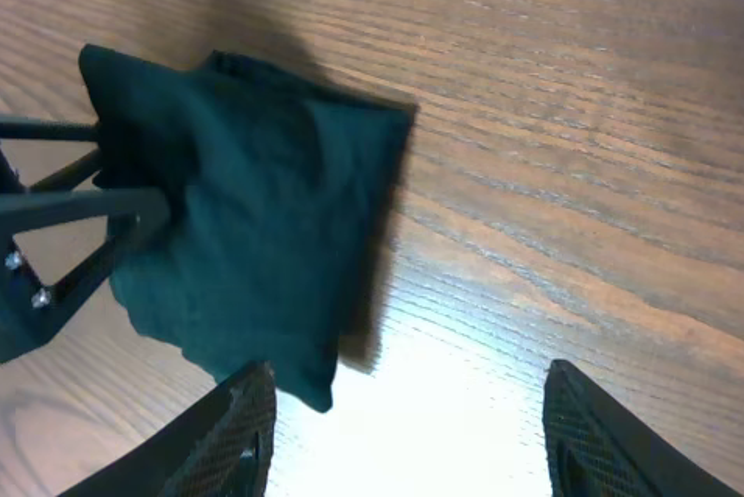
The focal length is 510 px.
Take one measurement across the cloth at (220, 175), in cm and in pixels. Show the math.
True size ≈ 17.0 cm
Opposite edges: (173, 343), (254, 59)
Size in pixels = sqrt((254 - 173)^2 + (343 - 59)^2) = 295 px
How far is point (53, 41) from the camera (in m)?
0.375
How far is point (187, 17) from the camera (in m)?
0.330
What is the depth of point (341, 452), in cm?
28.1
